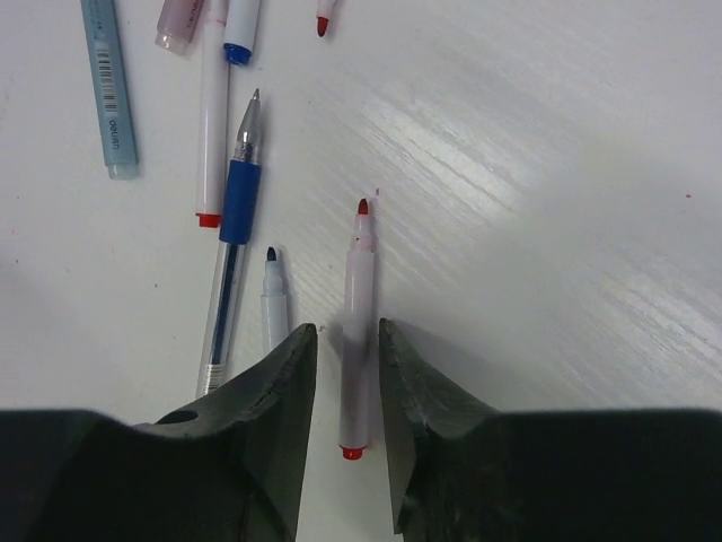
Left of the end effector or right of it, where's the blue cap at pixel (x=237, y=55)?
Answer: Aligning the TCP with the blue cap at pixel (x=237, y=55) requires a shift to the left.
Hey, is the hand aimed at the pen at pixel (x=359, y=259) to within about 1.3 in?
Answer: Yep.
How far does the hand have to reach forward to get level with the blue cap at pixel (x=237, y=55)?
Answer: The approach-axis offset between the TCP and the blue cap at pixel (x=237, y=55) is 2.9 in.
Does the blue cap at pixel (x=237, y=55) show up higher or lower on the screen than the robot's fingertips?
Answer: The blue cap at pixel (x=237, y=55) is higher in the picture.
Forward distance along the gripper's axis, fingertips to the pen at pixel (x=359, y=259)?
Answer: Along the tool axis, the pen at pixel (x=359, y=259) sits beyond the tool tip by 0.6 in.
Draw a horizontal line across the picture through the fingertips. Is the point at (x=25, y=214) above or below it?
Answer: In the picture, the point at (x=25, y=214) is above the fingertips.
